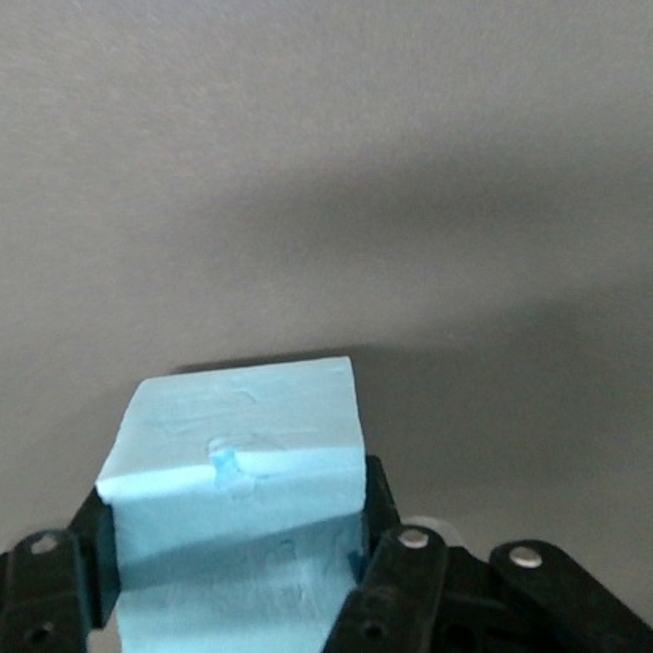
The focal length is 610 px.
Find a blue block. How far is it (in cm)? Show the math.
Location: (229, 479)
Edge pixels: (116, 526), (363, 501)
Span in the image = √((363 - 116)² + (526 - 501)²) = 248 px
Actual span ≈ 5.4 cm
Depth = focal length · actual span / span in the image = 610 · 5.4 / 248 = 13.3 cm
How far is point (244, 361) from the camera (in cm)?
19.5
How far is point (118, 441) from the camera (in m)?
0.14
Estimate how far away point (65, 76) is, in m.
0.18
